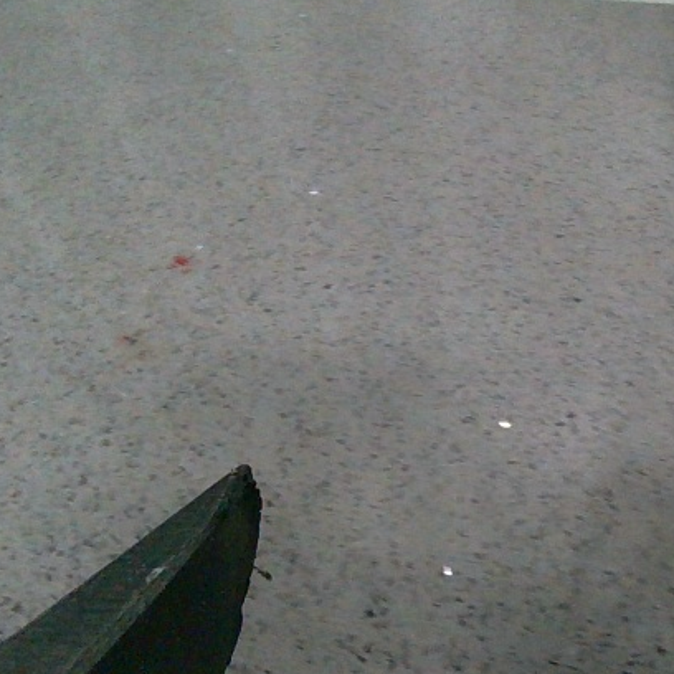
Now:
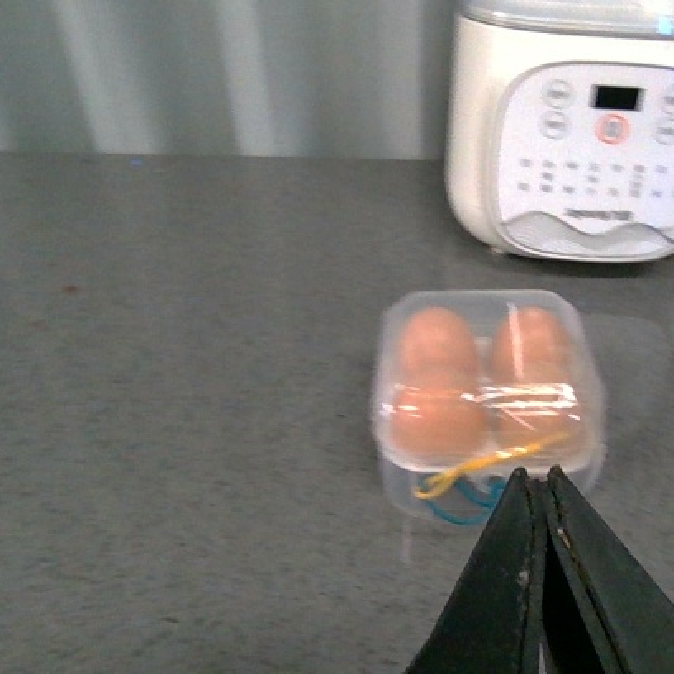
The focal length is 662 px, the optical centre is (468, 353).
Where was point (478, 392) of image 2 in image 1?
out of view
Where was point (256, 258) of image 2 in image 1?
[462, 208]
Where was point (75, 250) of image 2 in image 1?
[188, 173]
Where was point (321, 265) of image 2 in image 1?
[569, 231]
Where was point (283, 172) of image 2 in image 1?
[481, 26]
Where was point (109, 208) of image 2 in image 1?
[236, 89]
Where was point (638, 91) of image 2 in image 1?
out of view
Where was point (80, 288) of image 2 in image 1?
[195, 257]
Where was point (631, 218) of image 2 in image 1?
out of view
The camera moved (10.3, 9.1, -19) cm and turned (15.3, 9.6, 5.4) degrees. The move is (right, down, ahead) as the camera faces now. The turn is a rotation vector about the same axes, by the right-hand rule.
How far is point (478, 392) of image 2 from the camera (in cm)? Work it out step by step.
Same point in image 1: out of view, so can't triangulate
Depth by eye ~ 28.2 cm
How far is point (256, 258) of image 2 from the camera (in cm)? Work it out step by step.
Same point in image 1: (462, 208)
Lens distortion: small
With the camera's turn undone = (462, 208) rotated by (-15.3, -9.6, -5.4) degrees = (345, 393)
Disparity in y = 393 - 258 = 135 px
Pixels from centre = 393 - 353 = 40 px
Depth = (focal length * move down - pixels from centre * move ahead) / disparity = (662 * 9.1 - 40 * (-19)) / 135 = (6024.2 - (-760)) / 135 = 6784.2 / 135 = 50.3 cm
